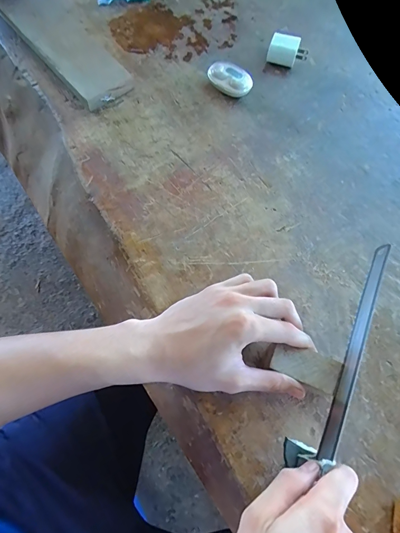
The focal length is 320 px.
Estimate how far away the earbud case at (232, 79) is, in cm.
43.4
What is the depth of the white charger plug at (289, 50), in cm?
45.4
